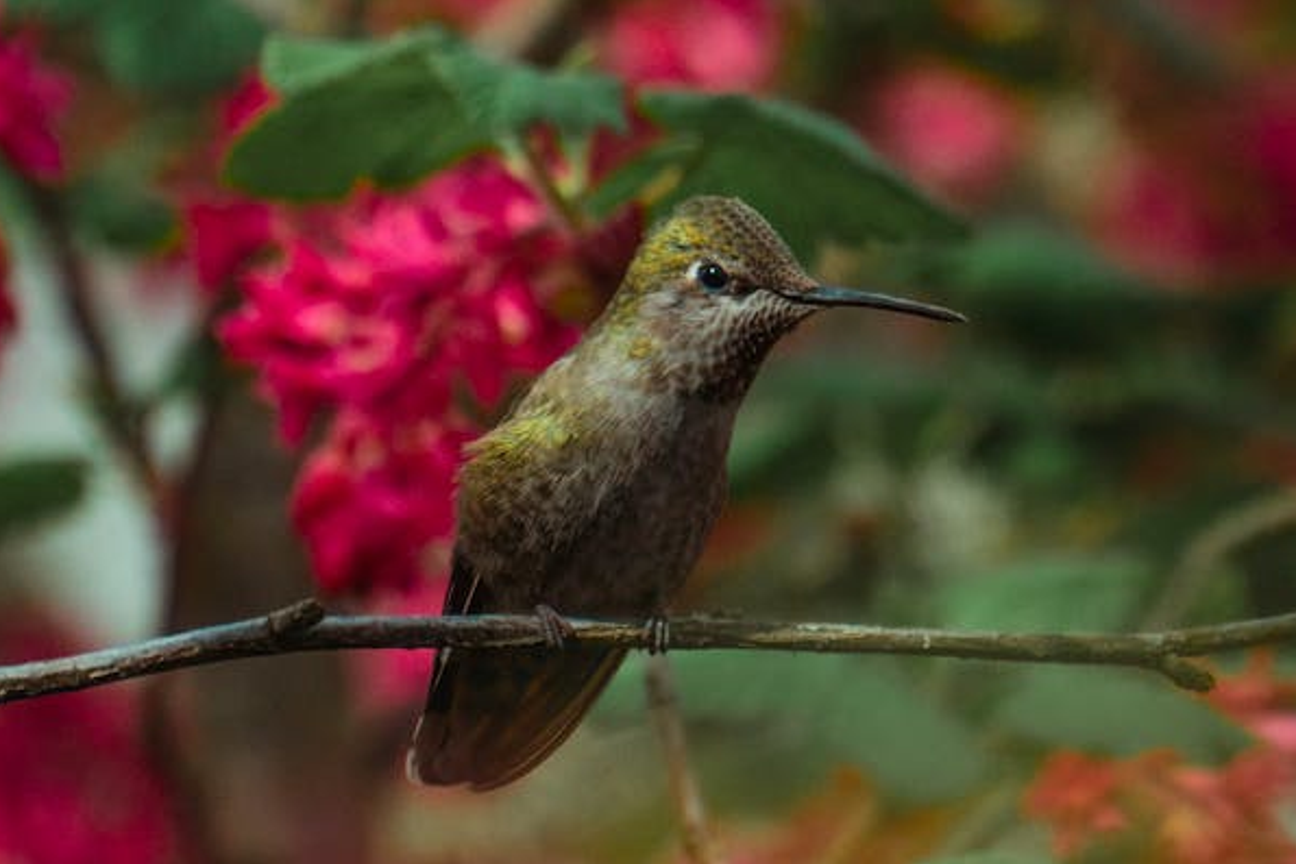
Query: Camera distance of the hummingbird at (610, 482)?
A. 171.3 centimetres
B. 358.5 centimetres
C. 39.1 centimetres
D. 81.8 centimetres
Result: C
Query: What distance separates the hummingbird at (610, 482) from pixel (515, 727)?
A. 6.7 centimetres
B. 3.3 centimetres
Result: B
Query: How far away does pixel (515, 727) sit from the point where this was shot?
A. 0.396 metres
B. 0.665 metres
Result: A
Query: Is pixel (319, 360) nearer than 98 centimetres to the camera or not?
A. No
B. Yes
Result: B
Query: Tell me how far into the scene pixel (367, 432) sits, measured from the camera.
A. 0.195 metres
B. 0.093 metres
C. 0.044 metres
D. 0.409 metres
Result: D
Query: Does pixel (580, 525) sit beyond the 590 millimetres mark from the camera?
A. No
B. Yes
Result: A
